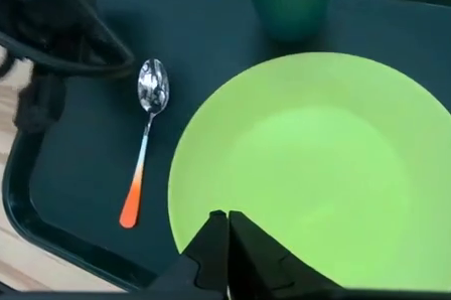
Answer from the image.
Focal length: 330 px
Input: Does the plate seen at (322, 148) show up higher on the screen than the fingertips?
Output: Yes.
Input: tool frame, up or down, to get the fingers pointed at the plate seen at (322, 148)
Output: To aim directly at the plate seen at (322, 148), the end effector must shift, in its own frame, down.
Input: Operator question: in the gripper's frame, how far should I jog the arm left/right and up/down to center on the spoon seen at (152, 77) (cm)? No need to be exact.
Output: The in-plane displacement from the gripper axis to the spoon seen at (152, 77) amounts to 5 cm to the left and 3 cm up.
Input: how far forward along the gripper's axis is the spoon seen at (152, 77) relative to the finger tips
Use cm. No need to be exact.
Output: Close to 24 cm.
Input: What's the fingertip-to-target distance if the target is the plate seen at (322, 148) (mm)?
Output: Something like 214 mm.
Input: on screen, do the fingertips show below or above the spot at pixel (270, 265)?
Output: The fingertips appear above the spot at pixel (270, 265) in the picture.
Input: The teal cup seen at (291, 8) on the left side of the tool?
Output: No.
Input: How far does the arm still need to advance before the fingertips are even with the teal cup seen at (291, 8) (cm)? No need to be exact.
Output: That'd be 20 cm.
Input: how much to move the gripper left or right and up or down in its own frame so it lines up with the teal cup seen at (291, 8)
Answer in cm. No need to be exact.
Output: Move the gripper 7 cm to the right and 9 cm up.
